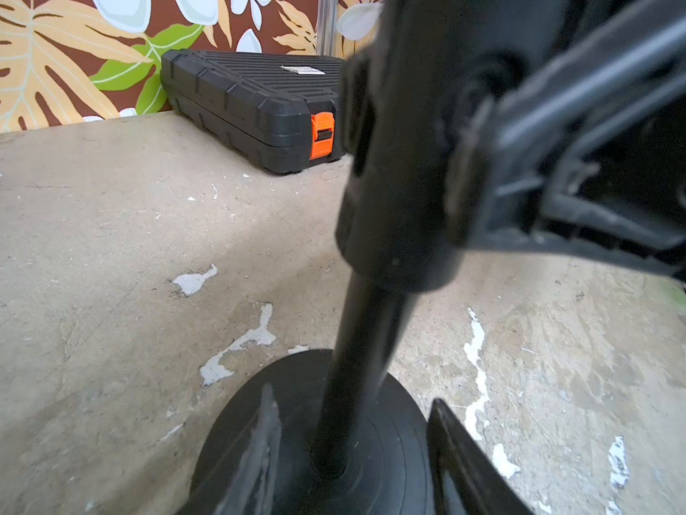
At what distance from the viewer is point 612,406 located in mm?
189

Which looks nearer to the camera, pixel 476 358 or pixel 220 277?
pixel 476 358

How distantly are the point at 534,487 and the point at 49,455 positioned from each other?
0.234 metres

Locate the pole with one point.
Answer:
(360, 356)

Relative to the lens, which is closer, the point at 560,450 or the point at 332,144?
the point at 560,450

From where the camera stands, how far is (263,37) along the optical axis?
1.926ft

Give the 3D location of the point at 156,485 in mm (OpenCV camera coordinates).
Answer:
(-82, 94, 133)

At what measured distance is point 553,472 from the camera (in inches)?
6.09

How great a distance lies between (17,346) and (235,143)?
270mm

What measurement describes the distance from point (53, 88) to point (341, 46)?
1.850 feet

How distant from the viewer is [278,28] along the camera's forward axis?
0.607 meters

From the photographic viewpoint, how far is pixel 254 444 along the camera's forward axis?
0.077m

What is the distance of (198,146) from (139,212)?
5.92 inches

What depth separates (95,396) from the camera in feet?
0.510

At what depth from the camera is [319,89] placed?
38.2cm

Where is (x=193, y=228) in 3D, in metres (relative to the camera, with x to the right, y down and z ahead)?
(-0.131, -0.024, 0.262)

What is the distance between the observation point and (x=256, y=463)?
76 mm

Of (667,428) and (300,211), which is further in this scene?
(300,211)
